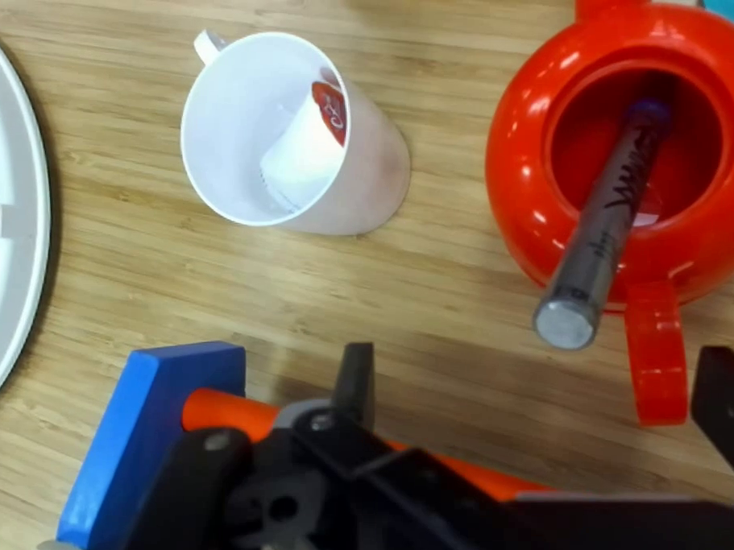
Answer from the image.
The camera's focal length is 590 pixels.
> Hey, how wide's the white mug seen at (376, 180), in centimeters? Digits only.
9.7
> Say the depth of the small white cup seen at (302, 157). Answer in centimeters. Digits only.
24.9
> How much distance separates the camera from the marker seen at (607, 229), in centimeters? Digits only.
15.6
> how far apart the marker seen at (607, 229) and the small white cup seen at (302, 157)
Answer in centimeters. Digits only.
14.3
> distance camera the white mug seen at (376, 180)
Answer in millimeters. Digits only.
248
